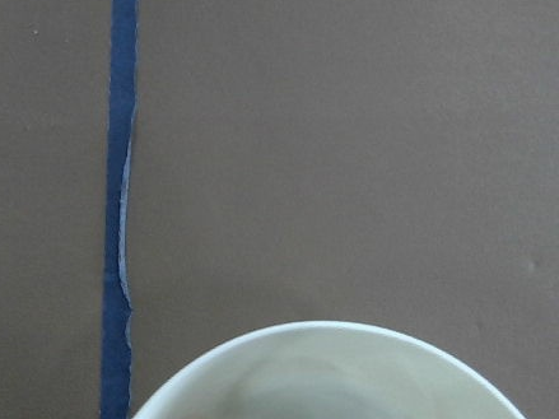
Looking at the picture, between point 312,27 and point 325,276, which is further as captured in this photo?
point 312,27

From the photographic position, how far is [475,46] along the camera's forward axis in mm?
233

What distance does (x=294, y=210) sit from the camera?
208mm

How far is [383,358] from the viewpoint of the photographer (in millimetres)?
164

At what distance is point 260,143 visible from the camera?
0.701ft

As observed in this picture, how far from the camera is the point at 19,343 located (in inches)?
7.36

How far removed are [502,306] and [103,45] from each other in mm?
169

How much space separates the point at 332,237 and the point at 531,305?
7.1cm

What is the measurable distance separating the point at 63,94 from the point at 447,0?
15.0 cm

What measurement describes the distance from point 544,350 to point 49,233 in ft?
0.56

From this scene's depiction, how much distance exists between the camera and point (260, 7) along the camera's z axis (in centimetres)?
22.9

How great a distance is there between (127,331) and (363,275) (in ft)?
0.27

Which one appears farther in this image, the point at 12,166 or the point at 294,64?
the point at 294,64

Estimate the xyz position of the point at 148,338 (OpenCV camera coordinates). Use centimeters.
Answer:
(-4.3, 4.3, 19.2)

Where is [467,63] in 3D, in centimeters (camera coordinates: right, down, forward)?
(7.0, -5.5, 23.1)

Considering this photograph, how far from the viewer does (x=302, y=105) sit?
0.720 ft

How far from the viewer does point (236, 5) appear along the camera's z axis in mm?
228

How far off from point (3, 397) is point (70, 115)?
0.326 ft

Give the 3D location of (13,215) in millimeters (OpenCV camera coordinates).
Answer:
(-91, 2, 198)

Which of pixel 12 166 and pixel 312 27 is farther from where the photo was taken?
pixel 312 27

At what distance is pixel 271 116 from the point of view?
217mm
